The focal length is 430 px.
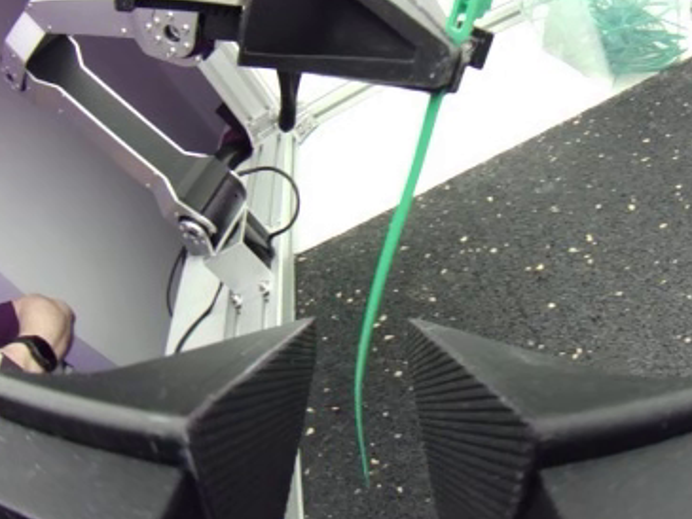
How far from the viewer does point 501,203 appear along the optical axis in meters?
0.40

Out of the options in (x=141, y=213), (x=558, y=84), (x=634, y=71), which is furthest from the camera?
(x=141, y=213)

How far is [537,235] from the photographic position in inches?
13.89

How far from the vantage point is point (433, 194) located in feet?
1.51

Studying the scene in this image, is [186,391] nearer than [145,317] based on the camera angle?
Yes

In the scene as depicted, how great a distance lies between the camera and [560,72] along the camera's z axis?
49.9 cm

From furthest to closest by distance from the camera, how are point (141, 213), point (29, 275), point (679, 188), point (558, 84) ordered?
point (141, 213), point (29, 275), point (558, 84), point (679, 188)

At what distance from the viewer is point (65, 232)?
4.539 feet

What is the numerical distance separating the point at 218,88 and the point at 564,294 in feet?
2.15

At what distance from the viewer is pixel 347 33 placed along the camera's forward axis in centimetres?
10.9

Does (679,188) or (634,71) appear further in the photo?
(634,71)

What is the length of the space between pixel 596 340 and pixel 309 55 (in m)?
0.27

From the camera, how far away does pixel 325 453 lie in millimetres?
329

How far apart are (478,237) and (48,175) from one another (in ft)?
5.45

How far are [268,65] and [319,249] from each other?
0.38 metres

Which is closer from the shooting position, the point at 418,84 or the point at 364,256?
the point at 418,84

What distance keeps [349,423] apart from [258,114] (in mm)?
598

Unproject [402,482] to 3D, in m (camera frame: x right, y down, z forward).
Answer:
(0.039, 0.162, 0.281)

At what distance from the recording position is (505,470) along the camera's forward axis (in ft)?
0.16

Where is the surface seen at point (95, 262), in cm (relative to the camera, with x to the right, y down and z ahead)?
(-97.3, 3.3, 147.9)

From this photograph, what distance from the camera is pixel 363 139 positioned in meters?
0.65

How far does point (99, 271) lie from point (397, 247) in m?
1.45

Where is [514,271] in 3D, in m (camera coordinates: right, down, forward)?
(0.141, 0.012, 0.344)
